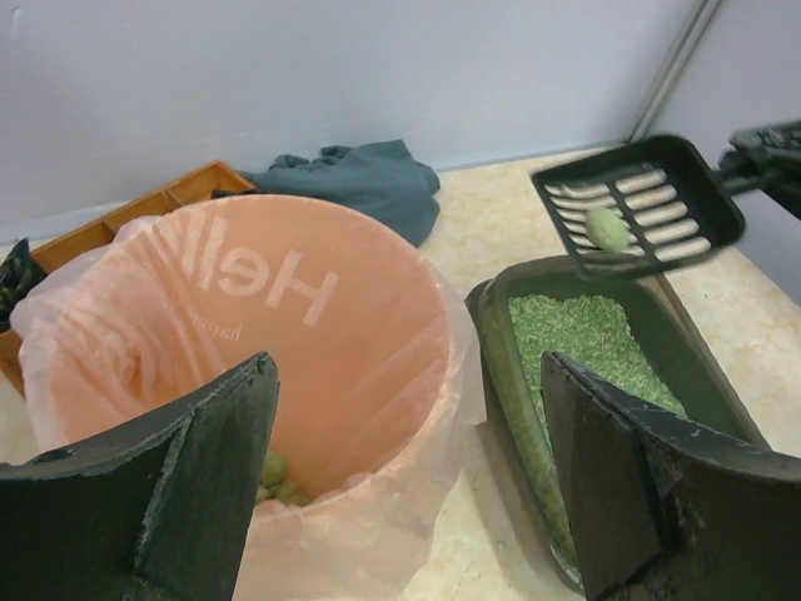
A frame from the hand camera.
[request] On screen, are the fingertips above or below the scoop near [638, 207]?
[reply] Below.
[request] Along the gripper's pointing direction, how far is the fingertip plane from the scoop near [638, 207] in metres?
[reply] Approx. 0.190 m.
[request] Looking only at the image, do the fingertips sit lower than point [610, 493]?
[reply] No.
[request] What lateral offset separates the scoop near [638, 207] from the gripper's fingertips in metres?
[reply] 0.160 m right.
